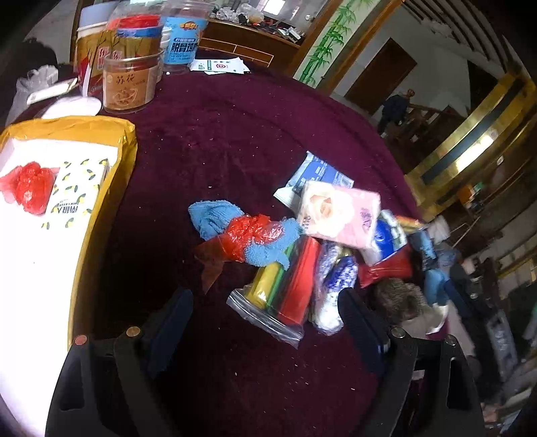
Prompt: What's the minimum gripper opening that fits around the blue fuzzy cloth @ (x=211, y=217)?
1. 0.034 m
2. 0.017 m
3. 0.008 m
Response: 1

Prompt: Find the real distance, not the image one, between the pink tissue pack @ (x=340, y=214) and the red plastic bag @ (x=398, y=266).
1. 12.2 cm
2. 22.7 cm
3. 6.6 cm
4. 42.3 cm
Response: 1

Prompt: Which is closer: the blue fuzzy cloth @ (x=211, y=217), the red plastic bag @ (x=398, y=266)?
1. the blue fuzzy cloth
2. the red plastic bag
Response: 1

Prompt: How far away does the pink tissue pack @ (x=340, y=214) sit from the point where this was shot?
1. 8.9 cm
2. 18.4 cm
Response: 2

